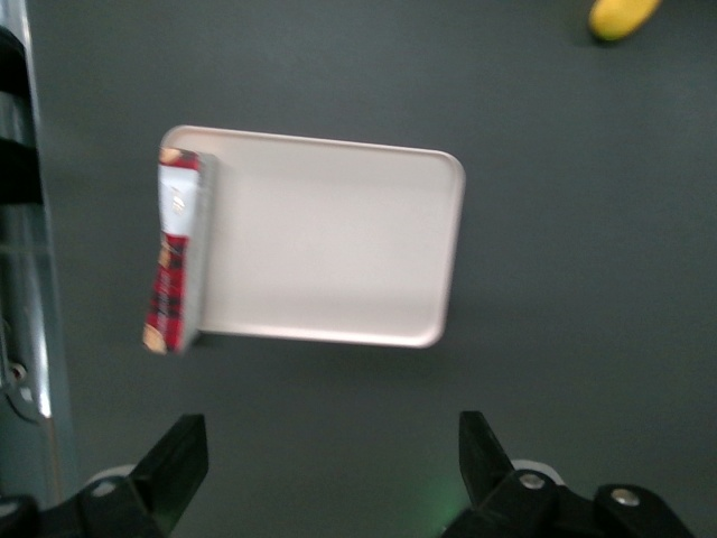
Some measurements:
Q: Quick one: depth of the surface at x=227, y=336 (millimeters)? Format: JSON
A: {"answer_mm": 581}
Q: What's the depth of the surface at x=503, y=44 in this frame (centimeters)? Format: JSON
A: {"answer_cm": 51.5}
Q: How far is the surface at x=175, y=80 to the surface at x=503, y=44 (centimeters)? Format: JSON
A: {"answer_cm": 39.3}
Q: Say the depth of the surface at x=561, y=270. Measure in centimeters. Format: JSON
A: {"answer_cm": 58.4}
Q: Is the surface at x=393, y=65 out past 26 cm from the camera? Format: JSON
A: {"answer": true}
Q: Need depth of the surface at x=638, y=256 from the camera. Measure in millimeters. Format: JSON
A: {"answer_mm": 584}
